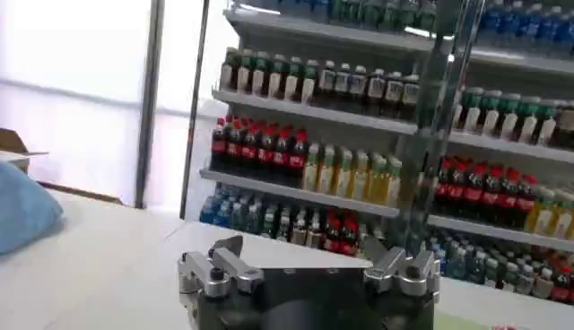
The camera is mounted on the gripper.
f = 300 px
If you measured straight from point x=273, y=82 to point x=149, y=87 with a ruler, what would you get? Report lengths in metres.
Looks like 1.07m.

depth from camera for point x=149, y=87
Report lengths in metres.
It's roughly 1.93m from the lens.

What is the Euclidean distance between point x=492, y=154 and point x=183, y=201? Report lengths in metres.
About 1.50m.

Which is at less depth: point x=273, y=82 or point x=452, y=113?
Point x=452, y=113 is nearer.

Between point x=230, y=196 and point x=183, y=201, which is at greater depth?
Probably point x=230, y=196.

